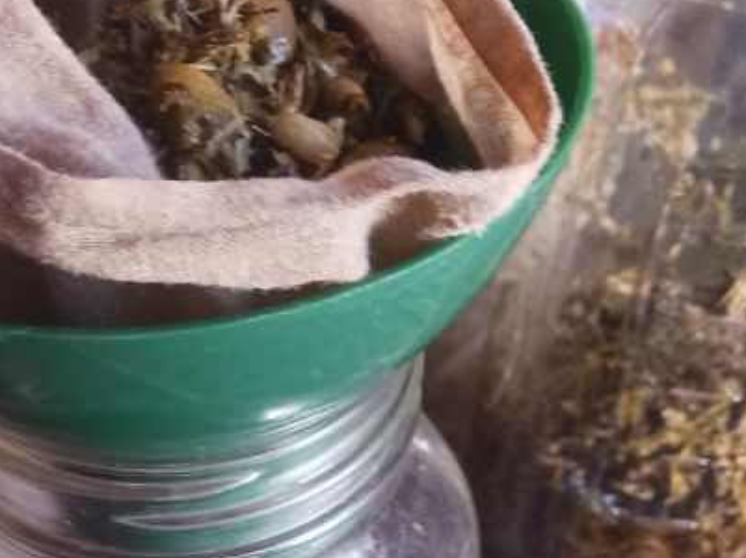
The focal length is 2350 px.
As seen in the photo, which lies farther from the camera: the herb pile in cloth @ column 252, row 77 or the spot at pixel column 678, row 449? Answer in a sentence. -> Looking at the herb pile in cloth @ column 252, row 77 and the spot at pixel column 678, row 449, the one further back is the spot at pixel column 678, row 449.
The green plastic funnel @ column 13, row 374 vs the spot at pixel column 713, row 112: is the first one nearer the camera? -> yes
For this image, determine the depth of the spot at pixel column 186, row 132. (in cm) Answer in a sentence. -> The spot at pixel column 186, row 132 lies at roughly 39.5 centimetres from the camera.
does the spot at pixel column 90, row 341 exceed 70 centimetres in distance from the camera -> no
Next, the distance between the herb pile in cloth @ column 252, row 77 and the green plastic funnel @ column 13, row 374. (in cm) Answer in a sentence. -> A string stretched from the herb pile in cloth @ column 252, row 77 to the green plastic funnel @ column 13, row 374 would measure 6.7 centimetres.
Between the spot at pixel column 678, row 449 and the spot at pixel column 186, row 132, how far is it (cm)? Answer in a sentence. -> The 3D distance between the spot at pixel column 186, row 132 and the spot at pixel column 678, row 449 comes to 28.7 centimetres.
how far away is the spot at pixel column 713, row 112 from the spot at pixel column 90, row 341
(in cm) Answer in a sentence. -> Going straight from the spot at pixel column 90, row 341 to the spot at pixel column 713, row 112 covers 29.3 centimetres.
